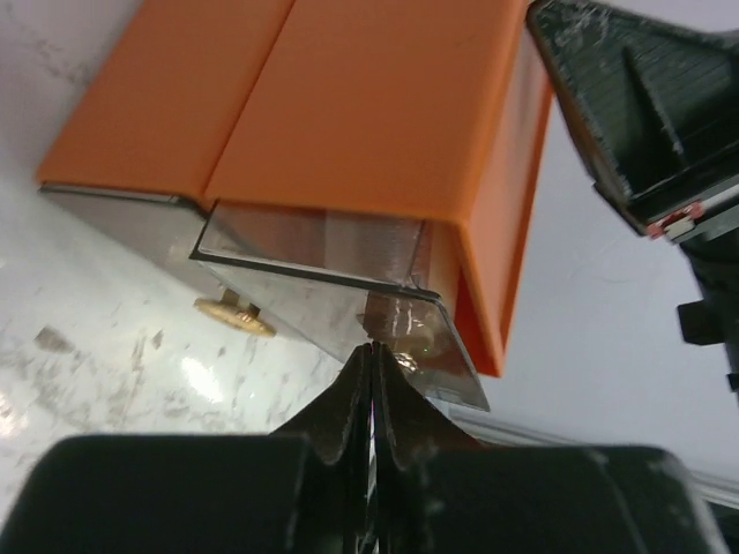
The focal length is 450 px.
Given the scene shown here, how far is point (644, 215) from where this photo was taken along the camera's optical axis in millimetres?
173

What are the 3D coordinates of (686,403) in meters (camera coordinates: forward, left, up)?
(0.683, -0.473, -0.190)

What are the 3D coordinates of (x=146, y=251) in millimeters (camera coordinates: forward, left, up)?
(181, 92, 11)

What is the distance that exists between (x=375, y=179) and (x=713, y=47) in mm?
140

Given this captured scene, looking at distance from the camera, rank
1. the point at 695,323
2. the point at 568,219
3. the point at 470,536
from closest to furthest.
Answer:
the point at 470,536, the point at 695,323, the point at 568,219

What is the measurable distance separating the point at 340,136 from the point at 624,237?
1.790ft

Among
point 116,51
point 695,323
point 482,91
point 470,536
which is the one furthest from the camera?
point 695,323

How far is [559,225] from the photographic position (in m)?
0.583

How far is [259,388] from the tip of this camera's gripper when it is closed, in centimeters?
17.3

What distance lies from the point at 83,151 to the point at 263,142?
6.7cm

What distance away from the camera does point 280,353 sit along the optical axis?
0.314 meters

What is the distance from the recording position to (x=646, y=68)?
160 mm

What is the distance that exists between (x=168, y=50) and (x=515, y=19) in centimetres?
11.2

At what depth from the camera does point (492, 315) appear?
0.551ft

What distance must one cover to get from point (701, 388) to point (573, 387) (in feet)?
0.592

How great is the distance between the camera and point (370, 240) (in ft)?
0.356

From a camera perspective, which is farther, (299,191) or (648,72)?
(648,72)

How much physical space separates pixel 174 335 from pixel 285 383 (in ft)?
0.398

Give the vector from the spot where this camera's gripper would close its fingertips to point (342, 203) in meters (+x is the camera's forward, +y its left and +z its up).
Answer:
(-0.045, 0.006, 0.036)

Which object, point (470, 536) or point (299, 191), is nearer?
point (470, 536)

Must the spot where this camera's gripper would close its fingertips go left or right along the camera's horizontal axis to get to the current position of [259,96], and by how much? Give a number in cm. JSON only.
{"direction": "left", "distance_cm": 3.1}

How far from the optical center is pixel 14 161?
145 millimetres

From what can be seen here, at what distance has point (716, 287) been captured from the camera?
21.5cm

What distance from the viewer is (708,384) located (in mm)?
648

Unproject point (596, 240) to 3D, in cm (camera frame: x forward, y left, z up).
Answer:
(57.6, -28.1, 4.9)

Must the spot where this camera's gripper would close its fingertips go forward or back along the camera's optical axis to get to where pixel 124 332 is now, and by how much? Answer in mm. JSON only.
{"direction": "forward", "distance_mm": 44}

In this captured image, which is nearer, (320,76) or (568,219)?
(320,76)
